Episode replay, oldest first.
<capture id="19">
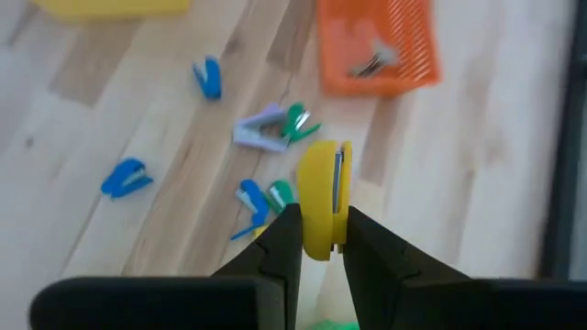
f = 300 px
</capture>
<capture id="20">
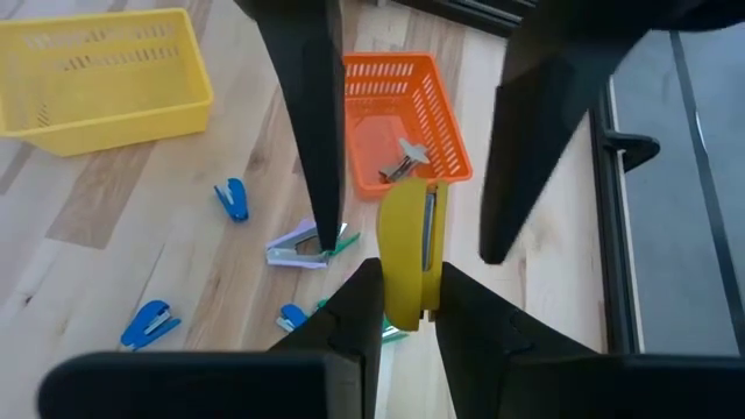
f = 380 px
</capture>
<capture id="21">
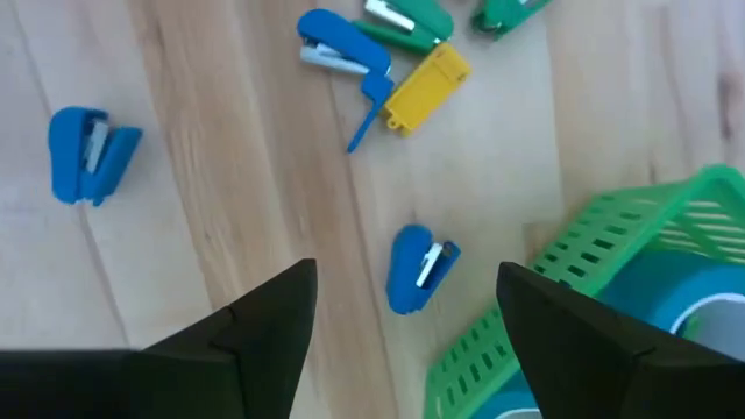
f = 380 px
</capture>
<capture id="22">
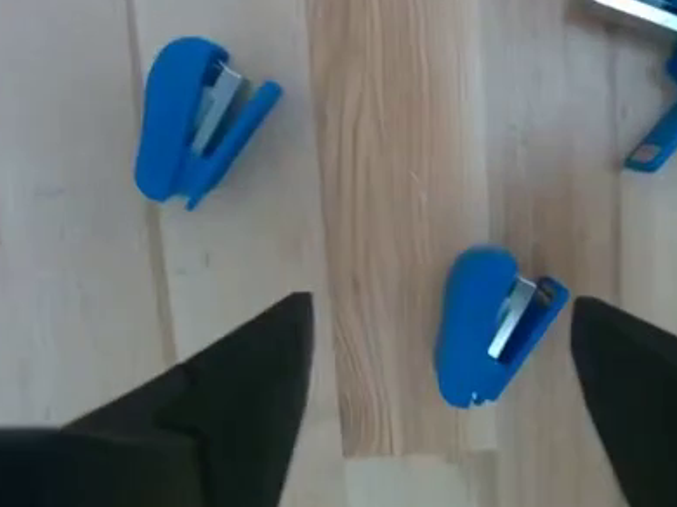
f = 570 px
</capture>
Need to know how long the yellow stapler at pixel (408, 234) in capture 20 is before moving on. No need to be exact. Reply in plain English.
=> The length of the yellow stapler at pixel (408, 234) in capture 20 is about 4 cm.
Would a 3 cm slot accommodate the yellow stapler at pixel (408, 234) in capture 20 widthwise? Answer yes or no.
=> Yes
